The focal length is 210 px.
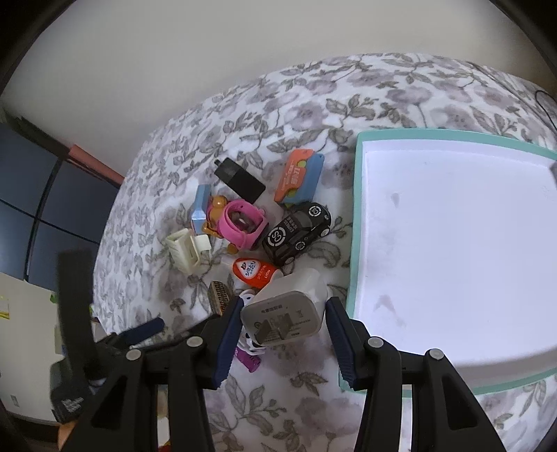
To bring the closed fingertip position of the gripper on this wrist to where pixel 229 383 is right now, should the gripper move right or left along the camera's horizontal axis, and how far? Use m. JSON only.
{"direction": "left", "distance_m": 0.060}

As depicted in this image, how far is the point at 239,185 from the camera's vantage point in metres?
0.232

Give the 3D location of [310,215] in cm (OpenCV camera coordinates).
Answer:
(2.5, -2.8, 19.7)

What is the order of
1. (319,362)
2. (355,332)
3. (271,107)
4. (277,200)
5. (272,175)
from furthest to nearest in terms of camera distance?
1. (271,107)
2. (272,175)
3. (277,200)
4. (319,362)
5. (355,332)

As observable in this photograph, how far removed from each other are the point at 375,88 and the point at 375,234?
0.226 m

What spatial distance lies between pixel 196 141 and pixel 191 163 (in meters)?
0.070

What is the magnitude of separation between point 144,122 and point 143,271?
677 mm

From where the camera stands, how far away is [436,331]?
12.9cm

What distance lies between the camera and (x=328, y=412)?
0.147 m

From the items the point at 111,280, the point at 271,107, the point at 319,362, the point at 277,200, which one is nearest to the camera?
the point at 319,362

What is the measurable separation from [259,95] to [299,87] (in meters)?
0.087

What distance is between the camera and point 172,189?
373mm

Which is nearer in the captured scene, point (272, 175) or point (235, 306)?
point (235, 306)

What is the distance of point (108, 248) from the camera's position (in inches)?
19.41

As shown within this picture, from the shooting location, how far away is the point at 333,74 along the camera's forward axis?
0.894 ft

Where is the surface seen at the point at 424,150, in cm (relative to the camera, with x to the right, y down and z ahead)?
(14.8, -9.9, 17.1)

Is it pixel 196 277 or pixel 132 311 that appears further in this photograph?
pixel 132 311

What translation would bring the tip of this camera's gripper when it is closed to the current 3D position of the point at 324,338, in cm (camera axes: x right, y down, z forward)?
(3.5, 4.6, 4.4)

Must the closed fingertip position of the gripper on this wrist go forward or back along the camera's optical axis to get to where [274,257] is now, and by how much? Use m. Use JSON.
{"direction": "forward", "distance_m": 0.071}

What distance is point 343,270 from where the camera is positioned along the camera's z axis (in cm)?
18.5

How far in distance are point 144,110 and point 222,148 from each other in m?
0.573

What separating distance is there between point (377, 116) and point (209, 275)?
11.43 inches

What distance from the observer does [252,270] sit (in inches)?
8.11

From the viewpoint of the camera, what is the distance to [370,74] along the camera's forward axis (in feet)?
0.780

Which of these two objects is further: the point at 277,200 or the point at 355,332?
the point at 277,200

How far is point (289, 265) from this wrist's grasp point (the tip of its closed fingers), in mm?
84

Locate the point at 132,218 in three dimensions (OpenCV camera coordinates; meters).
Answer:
(-0.380, -0.066, 0.441)
